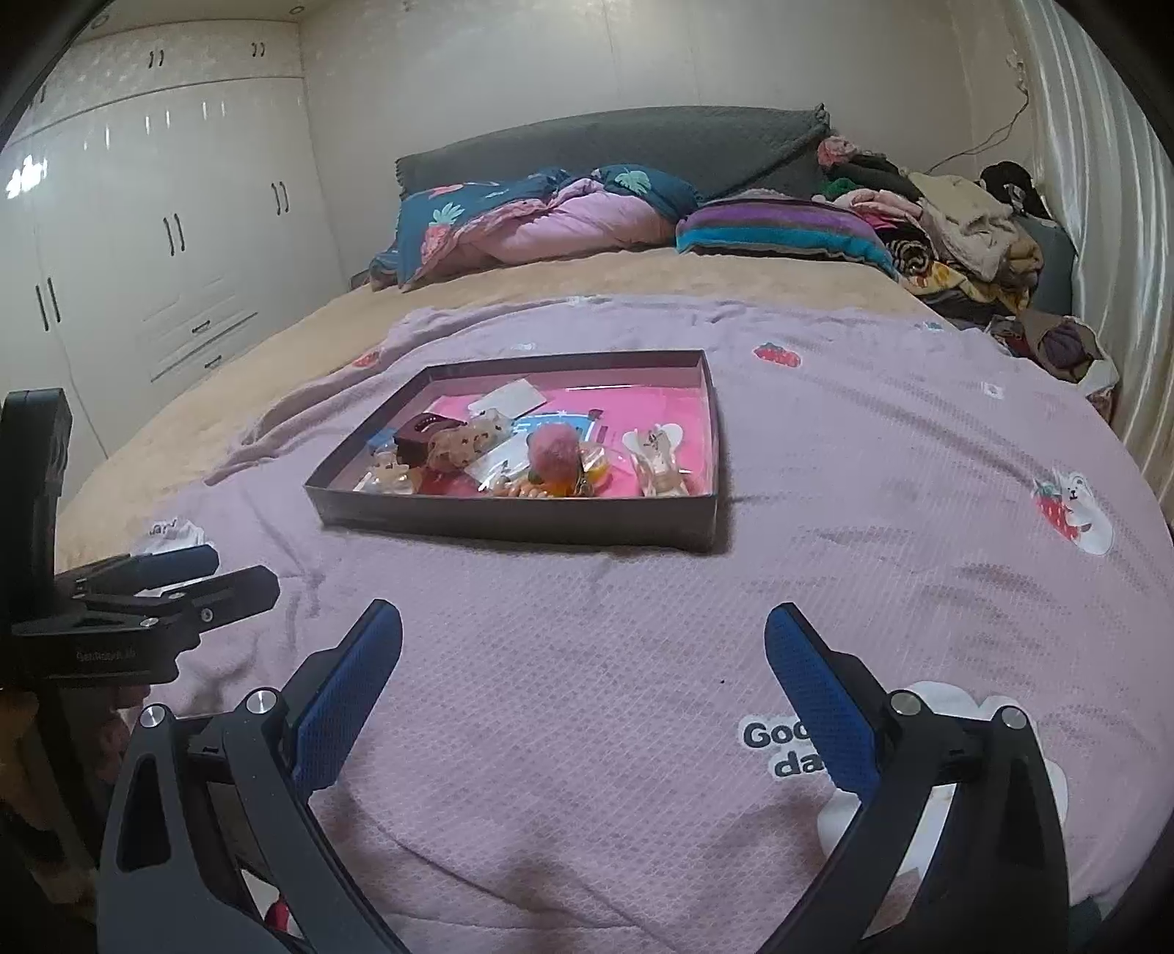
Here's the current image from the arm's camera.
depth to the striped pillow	99.5 centimetres.
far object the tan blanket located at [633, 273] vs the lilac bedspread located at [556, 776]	The tan blanket.
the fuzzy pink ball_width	3.1 centimetres.
